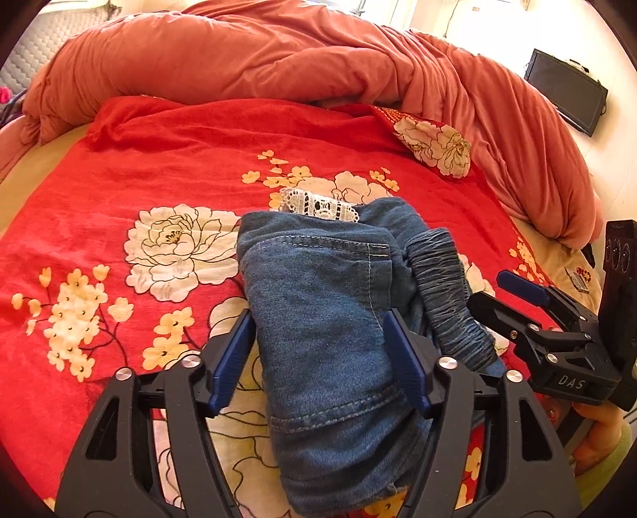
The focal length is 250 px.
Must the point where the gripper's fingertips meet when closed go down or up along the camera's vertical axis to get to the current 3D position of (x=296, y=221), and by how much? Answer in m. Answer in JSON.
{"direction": "up", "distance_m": 0.056}

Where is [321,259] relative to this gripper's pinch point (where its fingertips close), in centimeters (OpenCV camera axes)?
(0.2, -3.2, 0.5)

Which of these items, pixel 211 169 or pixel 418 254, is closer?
pixel 418 254

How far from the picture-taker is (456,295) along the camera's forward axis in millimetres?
134

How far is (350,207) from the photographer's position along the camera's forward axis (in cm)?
21.2

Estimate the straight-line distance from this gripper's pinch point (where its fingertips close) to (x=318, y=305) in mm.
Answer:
15

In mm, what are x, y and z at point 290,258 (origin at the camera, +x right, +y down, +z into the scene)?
(-14, 2, 130)

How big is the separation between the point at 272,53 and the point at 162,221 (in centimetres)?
36.5

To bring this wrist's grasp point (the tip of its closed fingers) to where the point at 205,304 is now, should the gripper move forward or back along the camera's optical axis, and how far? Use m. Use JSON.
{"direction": "forward", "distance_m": 0.026}

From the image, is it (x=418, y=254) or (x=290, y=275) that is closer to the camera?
(x=290, y=275)

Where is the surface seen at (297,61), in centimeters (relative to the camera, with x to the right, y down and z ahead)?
(-3.5, -33.6, 33.1)

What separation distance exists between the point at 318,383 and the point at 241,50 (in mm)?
484

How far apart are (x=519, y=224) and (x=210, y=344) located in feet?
2.068

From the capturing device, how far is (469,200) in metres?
0.366

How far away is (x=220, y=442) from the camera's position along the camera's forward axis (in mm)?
96

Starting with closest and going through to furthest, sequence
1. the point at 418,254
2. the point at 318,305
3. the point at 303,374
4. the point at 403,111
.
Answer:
the point at 303,374
the point at 318,305
the point at 418,254
the point at 403,111

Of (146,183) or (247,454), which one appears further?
(146,183)

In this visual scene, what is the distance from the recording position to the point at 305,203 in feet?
0.632

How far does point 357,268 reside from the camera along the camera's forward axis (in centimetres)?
14.2

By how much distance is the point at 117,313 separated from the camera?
0.427ft

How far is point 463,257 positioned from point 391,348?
0.723 ft

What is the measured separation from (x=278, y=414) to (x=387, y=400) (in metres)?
0.047

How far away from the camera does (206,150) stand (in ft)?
0.957

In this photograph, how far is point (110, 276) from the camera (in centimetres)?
14.5

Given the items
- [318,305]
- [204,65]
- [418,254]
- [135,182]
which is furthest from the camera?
[204,65]

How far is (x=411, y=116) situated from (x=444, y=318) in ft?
1.301

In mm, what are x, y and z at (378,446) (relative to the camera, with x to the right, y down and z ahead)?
(24, 76, 73)
